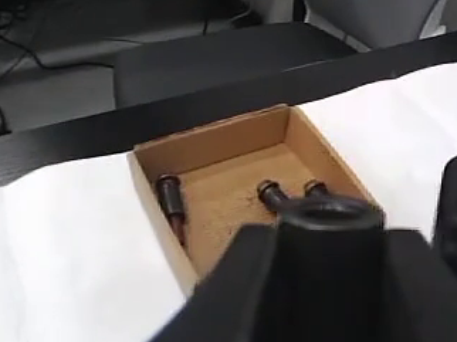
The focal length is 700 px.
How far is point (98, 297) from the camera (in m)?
0.505
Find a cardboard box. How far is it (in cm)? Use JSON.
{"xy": [219, 159], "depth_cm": 62.5}
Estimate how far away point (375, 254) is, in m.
0.106
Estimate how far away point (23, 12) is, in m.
2.154
